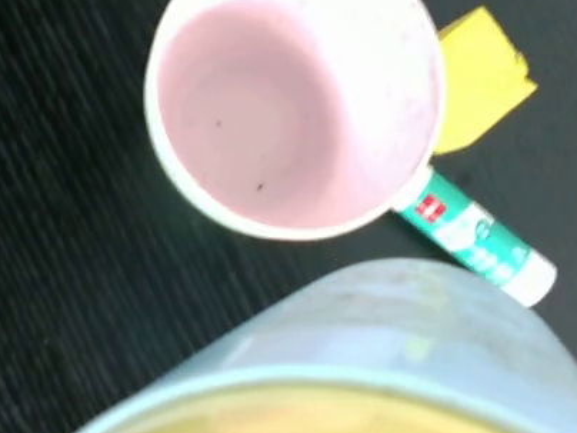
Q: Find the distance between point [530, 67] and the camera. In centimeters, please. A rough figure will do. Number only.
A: 35
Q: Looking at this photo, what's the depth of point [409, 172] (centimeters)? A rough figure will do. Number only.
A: 25
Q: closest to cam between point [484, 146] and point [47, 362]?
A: point [47, 362]
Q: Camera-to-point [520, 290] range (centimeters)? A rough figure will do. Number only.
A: 33
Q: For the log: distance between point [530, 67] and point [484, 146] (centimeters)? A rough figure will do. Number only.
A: 4
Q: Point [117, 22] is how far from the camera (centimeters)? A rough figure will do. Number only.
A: 31
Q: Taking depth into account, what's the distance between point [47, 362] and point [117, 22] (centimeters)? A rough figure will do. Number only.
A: 12
